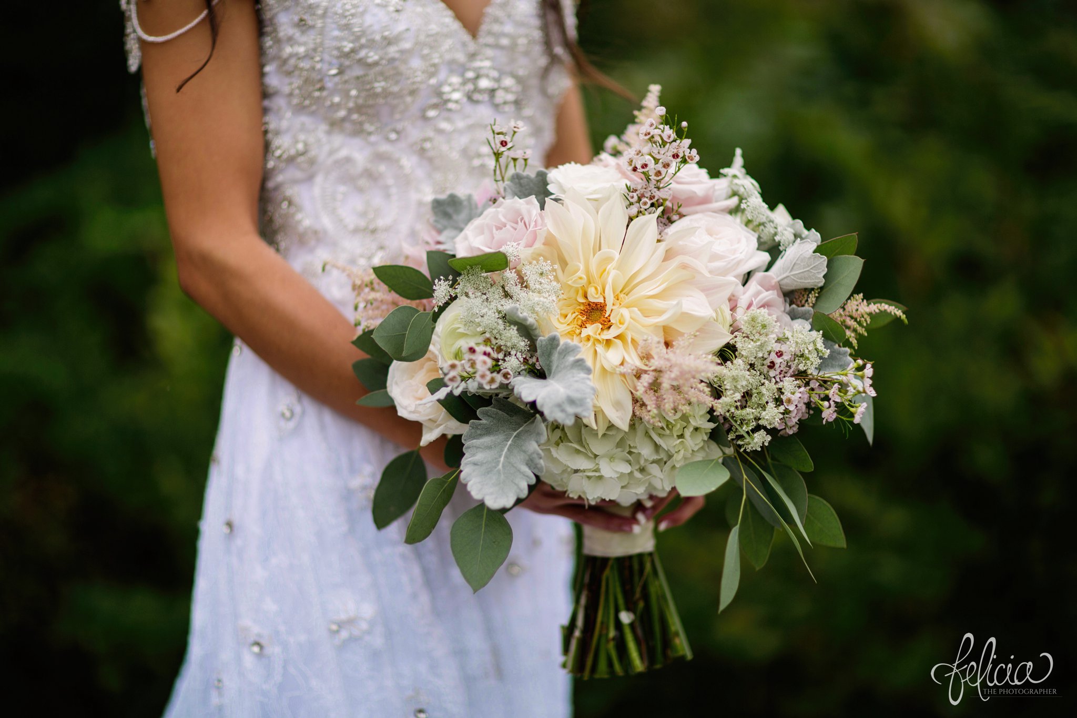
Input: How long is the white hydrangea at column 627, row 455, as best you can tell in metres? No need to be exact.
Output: 0.13 metres
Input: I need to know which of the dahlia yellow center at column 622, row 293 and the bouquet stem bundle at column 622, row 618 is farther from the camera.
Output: The bouquet stem bundle
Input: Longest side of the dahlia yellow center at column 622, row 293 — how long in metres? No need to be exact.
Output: 0.18 metres
